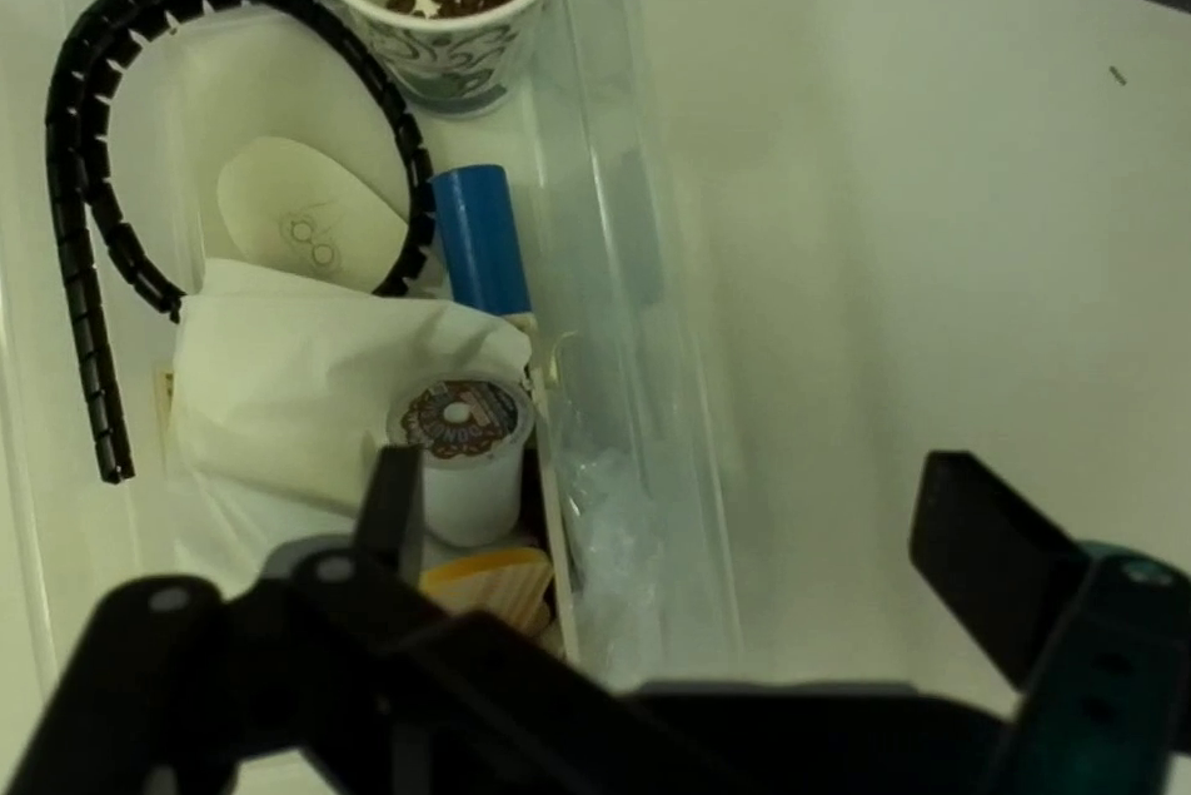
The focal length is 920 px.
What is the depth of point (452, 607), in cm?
30.0
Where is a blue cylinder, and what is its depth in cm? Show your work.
Position in the image: (482, 238)
Opposite edges: (443, 250), (517, 236)
Size in pixels = sqrt((517 - 443)**2 + (250 - 236)**2) = 75 px
Physical size ~ 2.9 cm
Depth = focal length * physical size / size in pixels = 920 * 2.9 / 75 = 35.6 cm
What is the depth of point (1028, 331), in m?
0.38
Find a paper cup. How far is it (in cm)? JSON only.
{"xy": [449, 58], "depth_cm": 29.0}
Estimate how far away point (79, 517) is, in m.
0.38
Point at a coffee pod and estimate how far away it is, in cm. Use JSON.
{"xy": [473, 488], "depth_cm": 30.0}
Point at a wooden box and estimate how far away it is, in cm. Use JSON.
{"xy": [562, 545], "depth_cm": 31.1}
